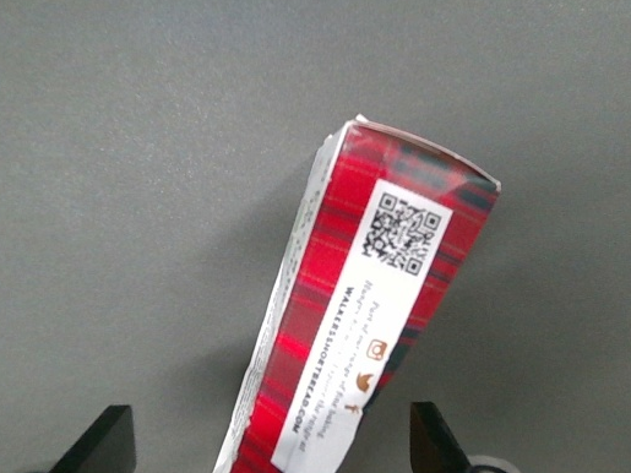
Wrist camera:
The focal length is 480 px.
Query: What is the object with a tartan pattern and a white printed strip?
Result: A shortbread box
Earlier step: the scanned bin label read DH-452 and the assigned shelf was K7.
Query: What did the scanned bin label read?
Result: DH-452
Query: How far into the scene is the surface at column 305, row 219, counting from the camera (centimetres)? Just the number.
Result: 12.0
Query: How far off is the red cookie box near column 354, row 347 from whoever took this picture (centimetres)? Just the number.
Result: 10.9
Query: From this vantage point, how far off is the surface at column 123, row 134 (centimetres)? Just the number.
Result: 20.5
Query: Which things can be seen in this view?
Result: A red tartan box, a grey surface and two dark gripper fingers
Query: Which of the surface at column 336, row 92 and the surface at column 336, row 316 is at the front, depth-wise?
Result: surface at column 336, row 316
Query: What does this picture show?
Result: A red tartan shortbread box with a QR code lies on a plain grey surface, with dark gripper fingers at the bottom edge.
